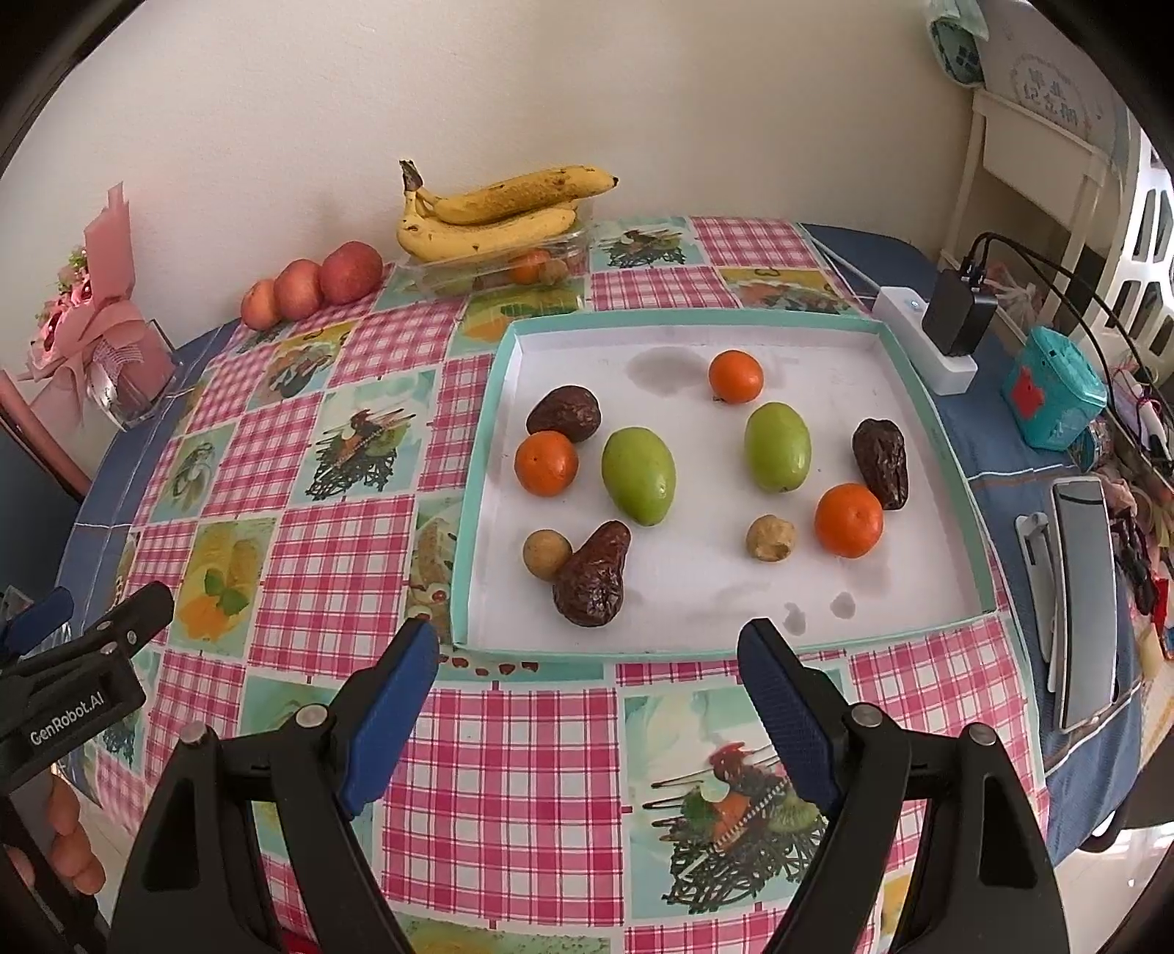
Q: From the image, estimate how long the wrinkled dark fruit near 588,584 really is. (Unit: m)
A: About 0.049 m.
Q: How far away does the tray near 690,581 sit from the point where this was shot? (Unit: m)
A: 0.225 m, roughly.
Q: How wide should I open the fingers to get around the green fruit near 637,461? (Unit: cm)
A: Looks like 3.8 cm.
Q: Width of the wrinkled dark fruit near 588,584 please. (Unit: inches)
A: About 1.1 in.
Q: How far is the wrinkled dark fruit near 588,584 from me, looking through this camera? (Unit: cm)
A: About 20.3 cm.
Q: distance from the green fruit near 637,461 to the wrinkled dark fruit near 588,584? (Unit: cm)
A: About 6.8 cm apart.
